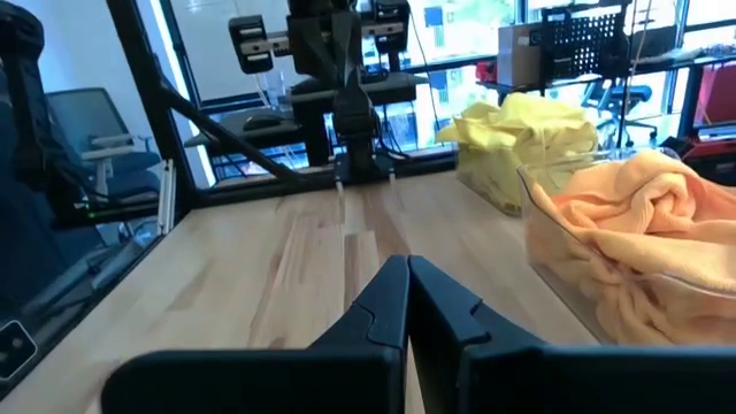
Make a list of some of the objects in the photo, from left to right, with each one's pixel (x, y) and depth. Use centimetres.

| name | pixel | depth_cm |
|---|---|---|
| black computer mouse | [261, 117] | 127.2 |
| yellow cloth | [495, 142] | 54.1 |
| cardboard box | [519, 56] | 242.7 |
| clear plastic bin | [616, 303] | 28.2 |
| orange towel | [645, 238] | 27.5 |

